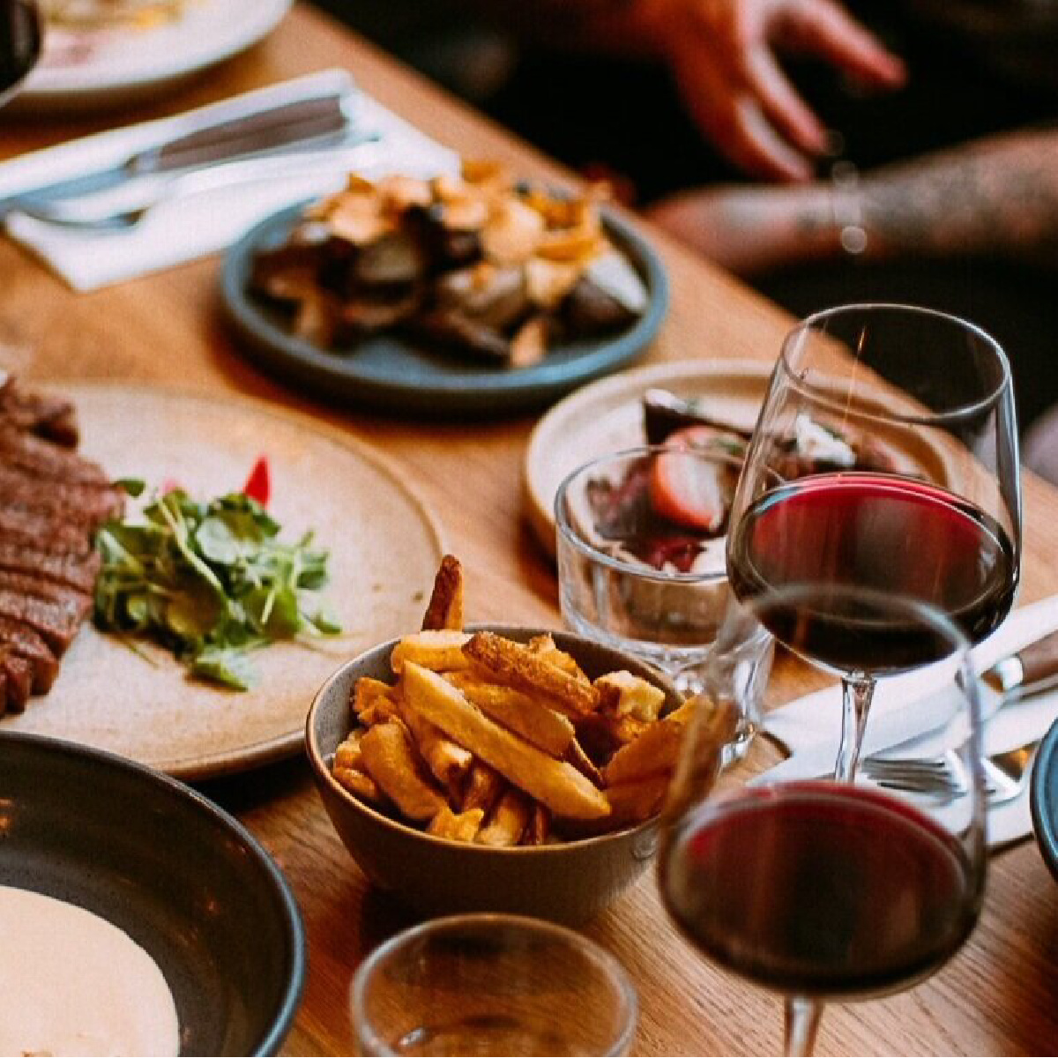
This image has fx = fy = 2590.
depth of the small drinking glass at x=651, y=556 = 95.8cm
breadth of the ceramic bowl of fries at x=496, y=768 = 11.2cm
the small drinking glass at x=651, y=556 maximum length = 9.1cm
required jaw opening for the small drinking glass at x=651, y=556 = 6.3cm
the wine glass at x=882, y=488 width (real) = 8.6cm
